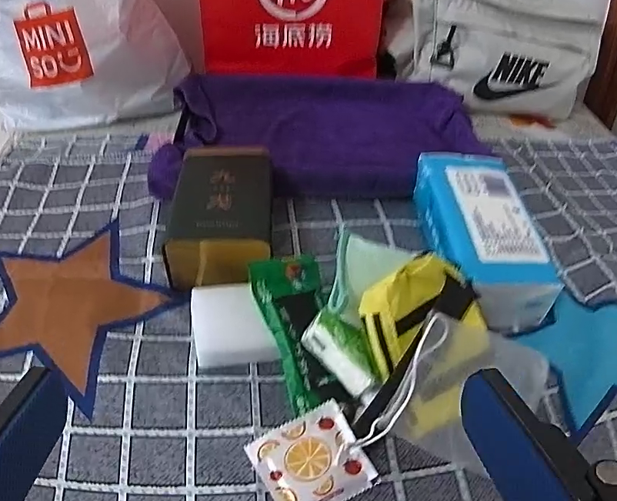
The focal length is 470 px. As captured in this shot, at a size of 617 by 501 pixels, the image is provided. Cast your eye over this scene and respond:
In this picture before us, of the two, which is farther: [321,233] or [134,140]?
[134,140]

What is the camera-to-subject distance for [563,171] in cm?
54.4

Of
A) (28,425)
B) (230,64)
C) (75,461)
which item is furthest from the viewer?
(230,64)

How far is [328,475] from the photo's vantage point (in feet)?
0.87

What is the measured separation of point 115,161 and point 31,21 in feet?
0.62

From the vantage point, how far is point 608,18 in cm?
67.3

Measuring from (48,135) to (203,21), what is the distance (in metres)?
0.24

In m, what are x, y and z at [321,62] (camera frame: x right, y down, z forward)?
(0.020, -0.242, 0.579)

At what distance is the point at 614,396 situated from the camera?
30.7 centimetres

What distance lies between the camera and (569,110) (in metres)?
0.64

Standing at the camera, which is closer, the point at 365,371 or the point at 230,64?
the point at 365,371

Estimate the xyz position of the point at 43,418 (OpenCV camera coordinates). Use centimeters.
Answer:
(-5.9, 3.8, 9.0)

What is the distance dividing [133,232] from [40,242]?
0.303 feet

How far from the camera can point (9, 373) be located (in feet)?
0.97

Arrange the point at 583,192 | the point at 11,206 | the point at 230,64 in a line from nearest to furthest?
the point at 11,206, the point at 583,192, the point at 230,64

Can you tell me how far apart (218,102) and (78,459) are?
45.1cm

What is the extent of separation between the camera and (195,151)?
406 millimetres

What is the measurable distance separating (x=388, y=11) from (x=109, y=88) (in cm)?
40.1

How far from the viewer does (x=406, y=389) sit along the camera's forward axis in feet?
0.91

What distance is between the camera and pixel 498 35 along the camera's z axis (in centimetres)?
55.8

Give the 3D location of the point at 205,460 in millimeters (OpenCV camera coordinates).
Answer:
(-62, 133, 272)

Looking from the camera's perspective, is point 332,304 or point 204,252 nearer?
point 332,304

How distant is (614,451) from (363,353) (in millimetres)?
215
